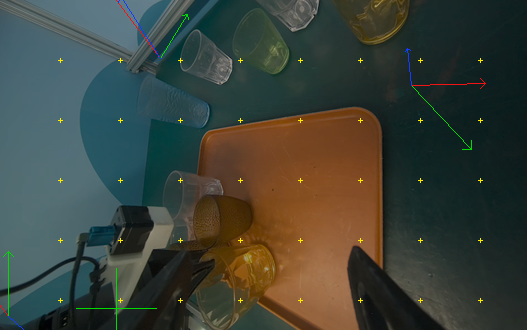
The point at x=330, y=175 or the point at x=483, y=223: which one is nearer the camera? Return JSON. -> {"estimate": "point at x=483, y=223"}
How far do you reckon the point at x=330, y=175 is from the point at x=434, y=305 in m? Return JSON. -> {"estimate_m": 0.148}
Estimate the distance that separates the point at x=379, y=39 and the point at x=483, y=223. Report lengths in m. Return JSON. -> {"estimate_m": 0.209}
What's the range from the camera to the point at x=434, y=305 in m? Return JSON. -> {"estimate_m": 0.185}
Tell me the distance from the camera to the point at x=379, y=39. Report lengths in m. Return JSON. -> {"estimate_m": 0.225}
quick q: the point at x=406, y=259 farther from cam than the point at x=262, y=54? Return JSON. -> {"estimate": false}
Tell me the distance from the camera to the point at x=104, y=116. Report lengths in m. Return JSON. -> {"estimate_m": 0.663}
